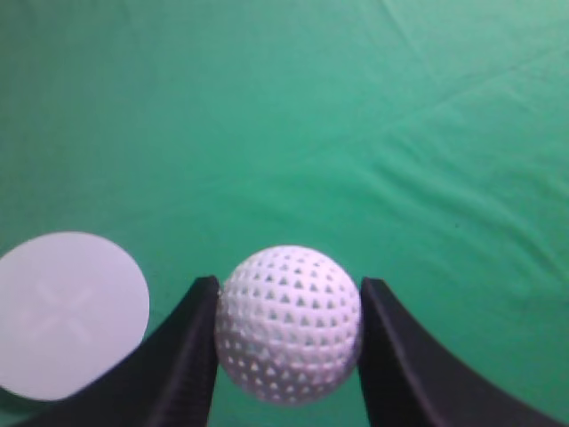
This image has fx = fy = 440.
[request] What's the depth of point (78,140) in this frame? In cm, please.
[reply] about 36.1 cm
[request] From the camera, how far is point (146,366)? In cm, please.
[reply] about 7.6 cm
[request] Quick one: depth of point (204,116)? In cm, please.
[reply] about 37.3 cm
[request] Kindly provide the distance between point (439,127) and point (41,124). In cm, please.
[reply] about 33.6 cm
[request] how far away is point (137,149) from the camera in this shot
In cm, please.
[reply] about 36.2 cm
